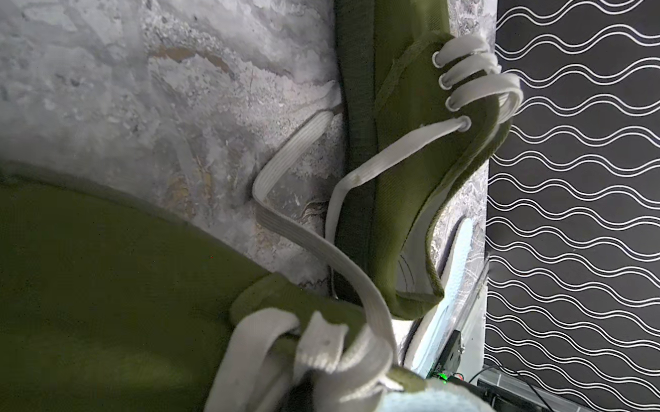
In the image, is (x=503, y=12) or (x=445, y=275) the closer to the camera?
(x=445, y=275)

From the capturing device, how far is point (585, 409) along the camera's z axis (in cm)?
70.1

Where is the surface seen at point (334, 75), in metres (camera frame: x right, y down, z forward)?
(0.002, -0.077, 0.217)

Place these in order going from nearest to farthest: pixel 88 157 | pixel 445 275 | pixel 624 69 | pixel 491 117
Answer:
pixel 88 157
pixel 491 117
pixel 445 275
pixel 624 69

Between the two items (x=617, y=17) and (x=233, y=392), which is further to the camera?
(x=617, y=17)

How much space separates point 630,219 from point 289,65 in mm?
615

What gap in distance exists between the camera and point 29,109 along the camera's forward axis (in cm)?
10.1

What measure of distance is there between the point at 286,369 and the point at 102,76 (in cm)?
10.9

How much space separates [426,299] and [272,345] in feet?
0.553

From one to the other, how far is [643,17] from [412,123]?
0.488 meters

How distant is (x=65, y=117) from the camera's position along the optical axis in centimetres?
10.8

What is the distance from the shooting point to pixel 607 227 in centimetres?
56.1

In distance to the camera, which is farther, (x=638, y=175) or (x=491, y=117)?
(x=638, y=175)

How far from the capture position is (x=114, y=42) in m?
0.117

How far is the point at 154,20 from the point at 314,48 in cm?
9.4

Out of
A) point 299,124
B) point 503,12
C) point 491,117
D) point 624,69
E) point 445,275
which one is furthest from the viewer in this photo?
point 503,12

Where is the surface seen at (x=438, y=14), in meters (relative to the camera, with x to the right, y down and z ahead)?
(0.068, -0.114, 0.220)

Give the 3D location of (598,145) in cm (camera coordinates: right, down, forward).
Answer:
(41.2, -8.6, 53.1)

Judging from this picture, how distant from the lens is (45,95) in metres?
0.103

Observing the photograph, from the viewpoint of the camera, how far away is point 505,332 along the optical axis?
740 millimetres

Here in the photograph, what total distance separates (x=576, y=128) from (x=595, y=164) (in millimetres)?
61

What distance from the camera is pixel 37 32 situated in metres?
0.100

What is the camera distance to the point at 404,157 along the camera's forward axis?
179 millimetres
